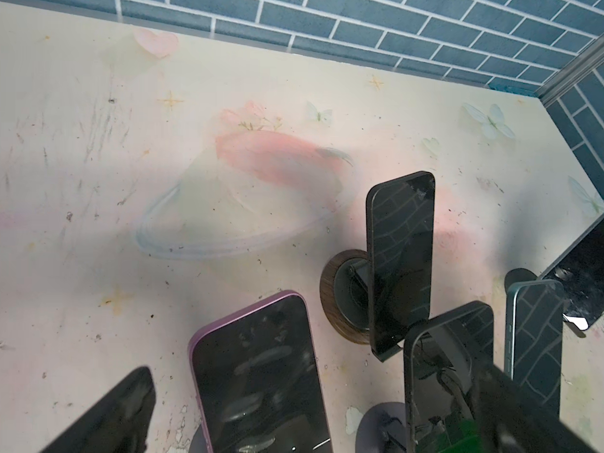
(1) Of the black phone at (402, 199) and the purple-edged phone at (251, 353), how many sit further right in the photo than the purple-edged phone at (251, 353): none or one?
Solution: One
(2) Excluding the object nearer the right edge of the view, which one remains, the purple-edged phone at (251, 353) or the black phone at (402, 199)?
Solution: The purple-edged phone
(3) Scanning the photo from top to bottom, which of the black phone at (402, 199) or the purple-edged phone at (251, 353) would you reach last?
Solution: The purple-edged phone
(4) Printing this photo line by line beginning at the top, would the black phone at (402, 199) start printing later than the purple-edged phone at (251, 353)?
Solution: No
